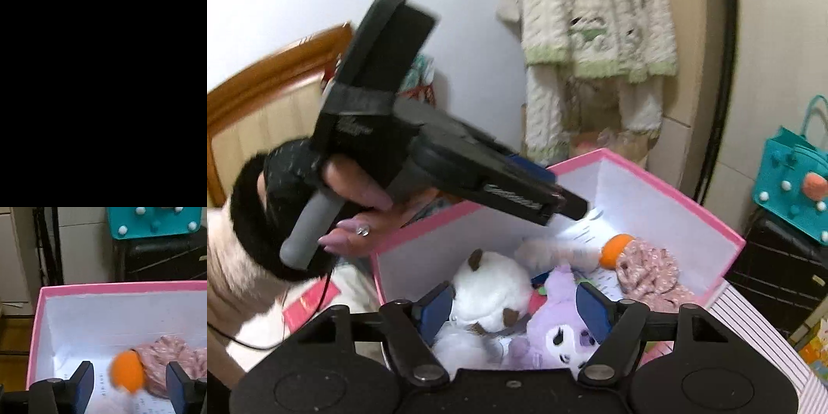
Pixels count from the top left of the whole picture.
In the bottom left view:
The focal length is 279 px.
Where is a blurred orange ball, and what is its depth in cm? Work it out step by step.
Pixel: (126, 375)
Edge pixels: (118, 353), (135, 393)
Size in the image = √((135 − 118)² + (393 − 353)²) = 43 px
Physical size ≈ 4.4 cm
Distance = focal length × physical size / size in the image = 279 × 4.4 / 43 = 28.5 cm
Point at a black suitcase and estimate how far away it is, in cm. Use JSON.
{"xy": [166, 256], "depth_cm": 86.2}
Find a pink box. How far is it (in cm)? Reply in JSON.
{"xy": [142, 288], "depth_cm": 27.0}
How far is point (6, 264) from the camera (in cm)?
111.2
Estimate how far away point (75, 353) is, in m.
0.315
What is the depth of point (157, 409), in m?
0.277
